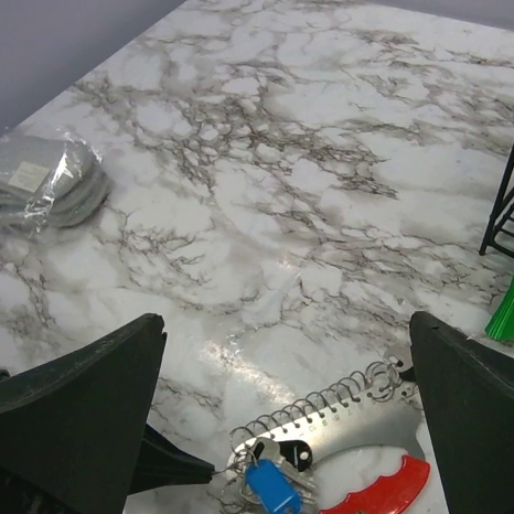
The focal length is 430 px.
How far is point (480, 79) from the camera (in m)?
0.523
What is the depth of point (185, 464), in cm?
28.8
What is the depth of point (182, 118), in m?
0.574
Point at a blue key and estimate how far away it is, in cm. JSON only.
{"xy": [278, 496], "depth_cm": 28.4}
